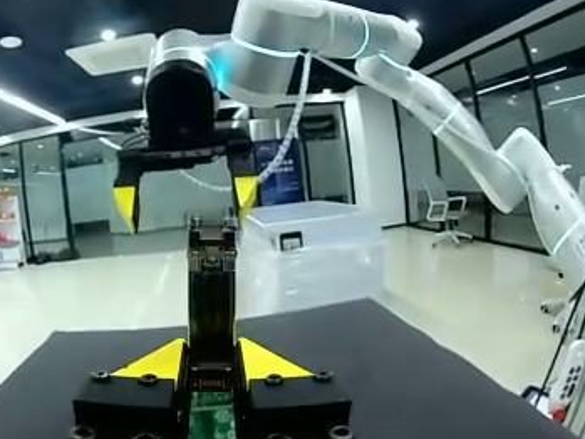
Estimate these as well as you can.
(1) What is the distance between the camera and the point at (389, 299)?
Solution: 299.5 cm
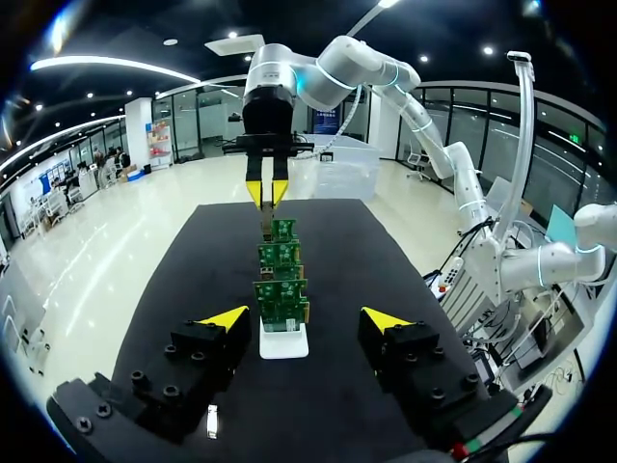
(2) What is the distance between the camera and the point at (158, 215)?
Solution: 230.7 cm
